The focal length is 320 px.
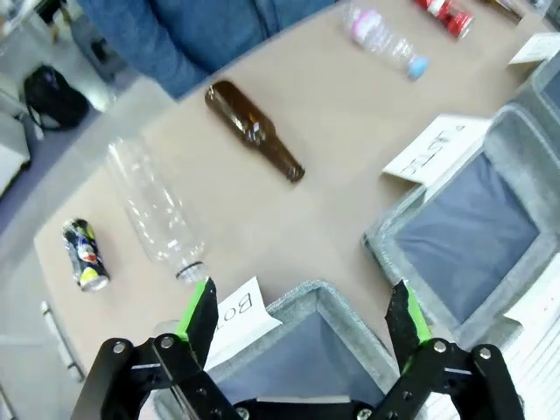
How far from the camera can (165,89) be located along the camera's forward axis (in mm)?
536

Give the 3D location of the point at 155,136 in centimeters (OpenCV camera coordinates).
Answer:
(-21.1, -13.3, 49.9)

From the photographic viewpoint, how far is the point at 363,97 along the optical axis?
0.46 m

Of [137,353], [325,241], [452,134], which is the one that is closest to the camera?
[137,353]

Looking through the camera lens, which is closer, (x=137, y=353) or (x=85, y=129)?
(x=137, y=353)

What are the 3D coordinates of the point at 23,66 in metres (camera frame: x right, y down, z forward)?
(-1.615, -0.929, 1.356)

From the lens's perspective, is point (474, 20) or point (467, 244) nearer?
point (467, 244)

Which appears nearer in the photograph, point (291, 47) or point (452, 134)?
point (452, 134)

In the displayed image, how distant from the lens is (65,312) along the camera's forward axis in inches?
18.24

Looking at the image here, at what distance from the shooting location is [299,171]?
1.378ft

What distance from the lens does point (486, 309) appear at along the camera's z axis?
0.37 meters

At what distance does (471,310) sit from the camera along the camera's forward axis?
0.38 m

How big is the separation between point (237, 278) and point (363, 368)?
0.21 metres

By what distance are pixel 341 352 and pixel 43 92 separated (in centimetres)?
184.9

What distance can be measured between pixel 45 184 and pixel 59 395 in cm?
129.6

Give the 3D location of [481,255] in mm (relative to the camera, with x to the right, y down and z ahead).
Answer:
(290, 59, 389)

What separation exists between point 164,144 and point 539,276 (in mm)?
608

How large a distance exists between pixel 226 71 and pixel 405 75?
0.997 ft

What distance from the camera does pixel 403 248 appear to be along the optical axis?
1.338 feet

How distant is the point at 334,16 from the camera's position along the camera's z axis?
50.3cm

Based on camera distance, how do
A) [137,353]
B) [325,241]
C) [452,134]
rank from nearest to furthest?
[137,353]
[452,134]
[325,241]

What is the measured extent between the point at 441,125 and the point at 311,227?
23.5 cm

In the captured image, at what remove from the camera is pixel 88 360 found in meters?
0.44
